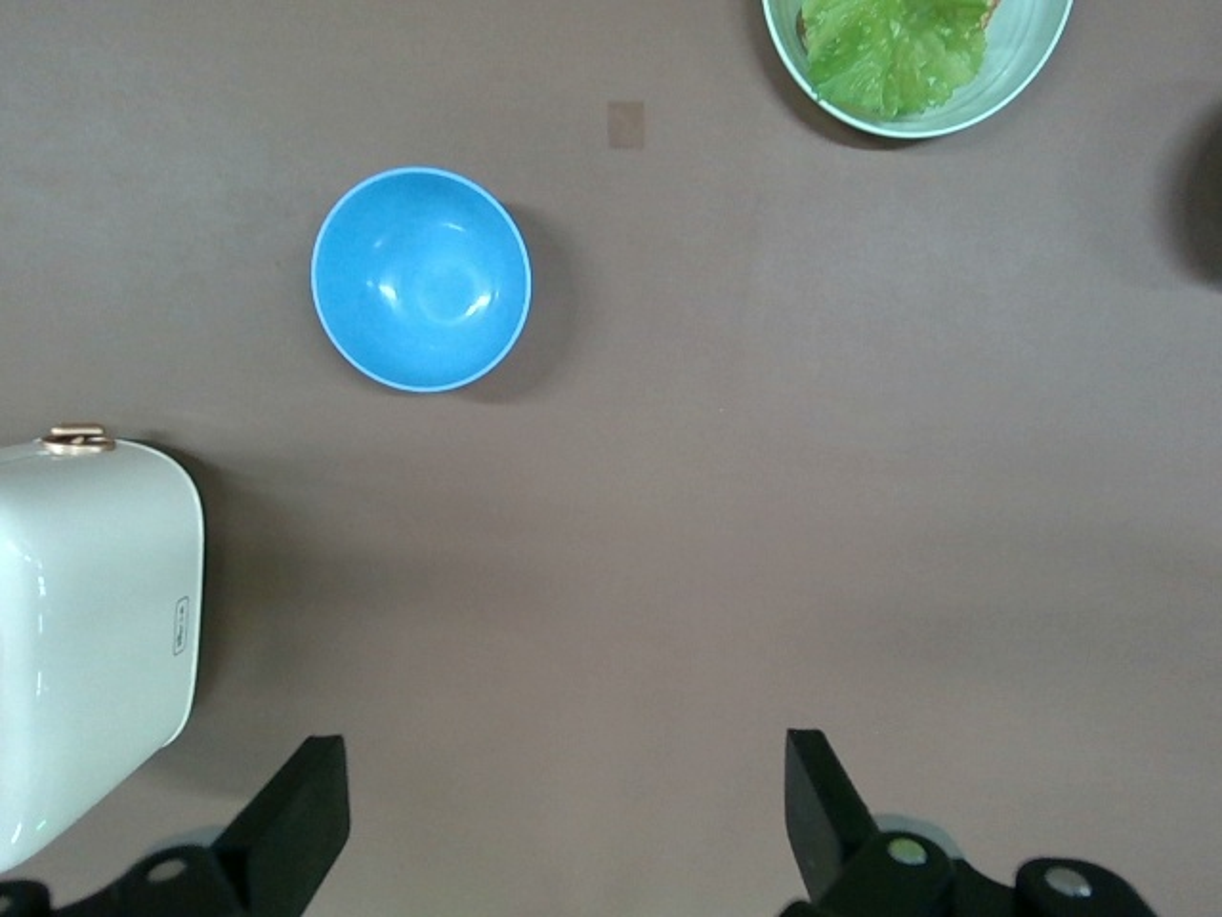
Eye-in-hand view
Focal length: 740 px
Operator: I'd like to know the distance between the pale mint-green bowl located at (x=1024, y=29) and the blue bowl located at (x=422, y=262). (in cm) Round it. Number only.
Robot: 42
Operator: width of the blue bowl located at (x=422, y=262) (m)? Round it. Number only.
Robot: 0.13
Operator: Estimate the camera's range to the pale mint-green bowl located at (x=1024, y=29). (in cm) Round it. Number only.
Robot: 47
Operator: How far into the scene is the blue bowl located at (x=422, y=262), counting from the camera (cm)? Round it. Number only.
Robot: 50
